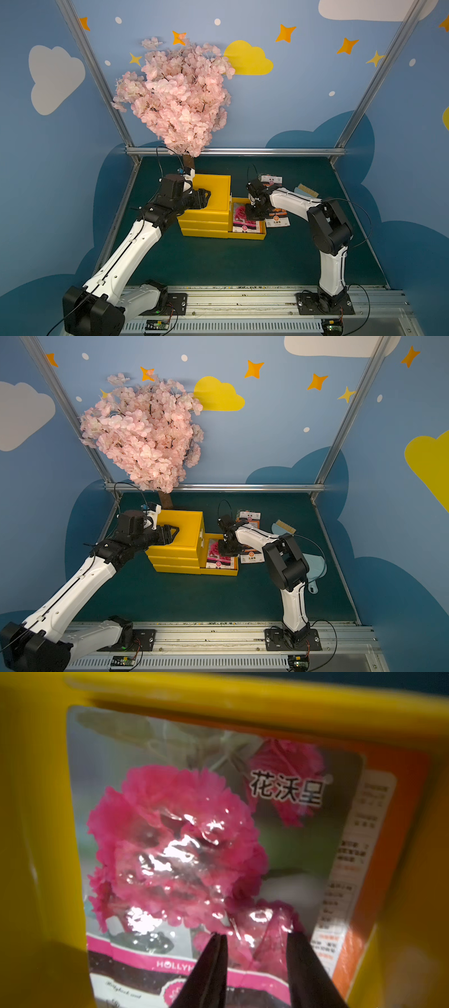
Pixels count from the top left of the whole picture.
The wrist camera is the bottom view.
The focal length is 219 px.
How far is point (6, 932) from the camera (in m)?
0.12
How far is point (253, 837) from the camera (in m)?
0.09
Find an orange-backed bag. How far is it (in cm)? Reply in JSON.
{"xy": [378, 842], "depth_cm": 8.9}
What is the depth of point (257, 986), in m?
0.11
